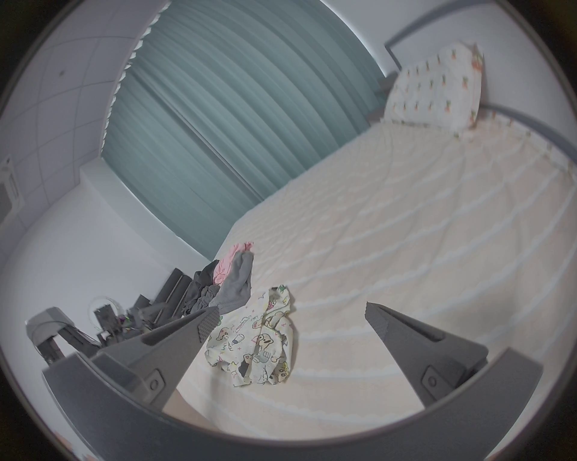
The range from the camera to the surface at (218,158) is 1.46 m.
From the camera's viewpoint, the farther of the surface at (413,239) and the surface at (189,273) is the surface at (189,273).
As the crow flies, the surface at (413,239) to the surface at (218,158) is 1.73 m.
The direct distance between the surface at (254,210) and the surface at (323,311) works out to 1.27 m.
